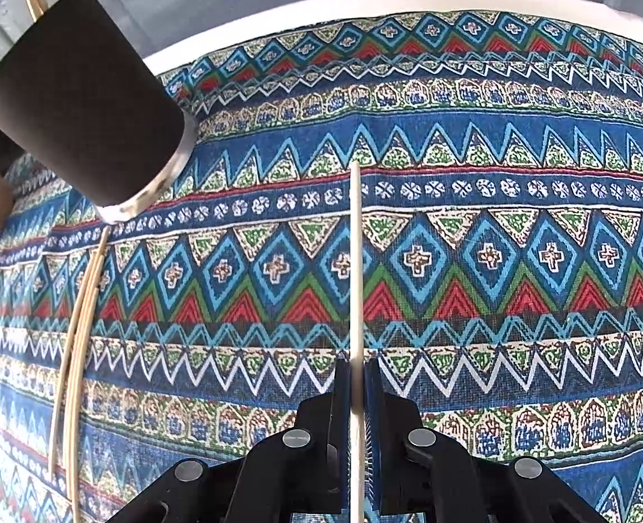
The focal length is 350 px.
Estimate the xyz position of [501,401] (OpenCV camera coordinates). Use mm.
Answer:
(79, 61, 128)

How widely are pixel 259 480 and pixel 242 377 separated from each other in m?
0.108

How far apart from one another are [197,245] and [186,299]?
0.035 metres

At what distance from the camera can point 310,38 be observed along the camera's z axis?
0.885 ft

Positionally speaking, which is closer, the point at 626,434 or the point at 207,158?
the point at 626,434

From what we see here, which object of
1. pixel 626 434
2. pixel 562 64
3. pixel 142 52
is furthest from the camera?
pixel 142 52

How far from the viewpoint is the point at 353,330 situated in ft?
0.410

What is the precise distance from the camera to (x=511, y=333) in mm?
140

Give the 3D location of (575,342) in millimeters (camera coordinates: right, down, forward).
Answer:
(119, 37, 128)

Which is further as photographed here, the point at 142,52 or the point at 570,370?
the point at 142,52

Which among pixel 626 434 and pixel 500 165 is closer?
pixel 626 434

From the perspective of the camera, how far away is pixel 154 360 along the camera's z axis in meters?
0.183

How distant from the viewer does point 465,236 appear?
0.537 ft

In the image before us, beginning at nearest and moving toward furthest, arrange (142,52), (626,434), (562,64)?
(626,434), (562,64), (142,52)

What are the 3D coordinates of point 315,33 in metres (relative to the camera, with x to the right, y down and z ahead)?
(-0.010, -0.211, 0.270)

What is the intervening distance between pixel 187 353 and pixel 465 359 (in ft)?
0.476

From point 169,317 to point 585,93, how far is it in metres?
0.325

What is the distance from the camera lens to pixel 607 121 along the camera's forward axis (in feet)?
0.541

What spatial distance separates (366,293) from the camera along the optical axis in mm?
165

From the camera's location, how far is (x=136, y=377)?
0.600ft

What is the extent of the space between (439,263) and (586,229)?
8.8cm

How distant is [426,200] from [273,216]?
8.7cm

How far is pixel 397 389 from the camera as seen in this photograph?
0.143 metres
